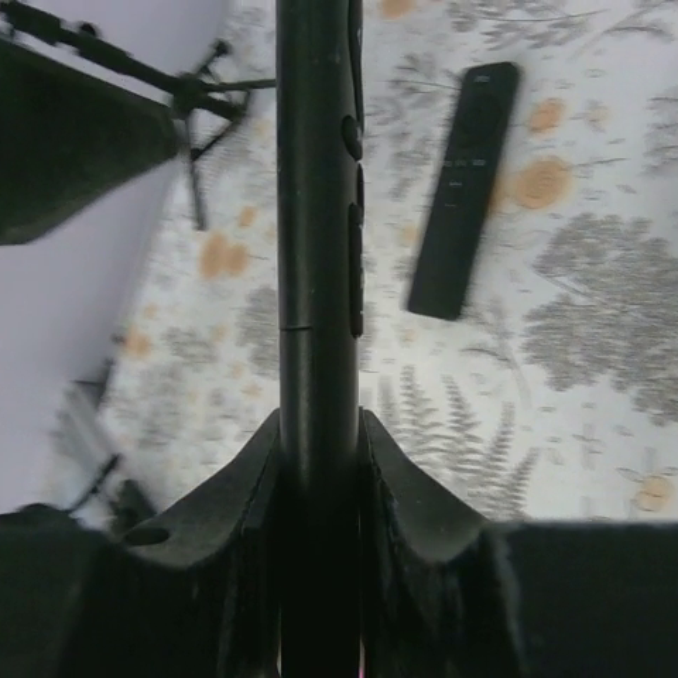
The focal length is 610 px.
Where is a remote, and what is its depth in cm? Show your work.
Position in the image: (476, 137)
Opposite edges: (432, 316), (495, 64)
Apparent size = √((495 − 432)² + (316 − 64)²) = 260 px
Real size ≈ 15.0 cm
Depth = focal length × real size / apparent size = 610 × 15.0 / 260 = 35.2 cm
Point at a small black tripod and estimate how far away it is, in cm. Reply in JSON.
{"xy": [194, 88], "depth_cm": 50.6}
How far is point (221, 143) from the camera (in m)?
0.584
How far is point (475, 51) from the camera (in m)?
0.377
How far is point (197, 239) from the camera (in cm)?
59.1
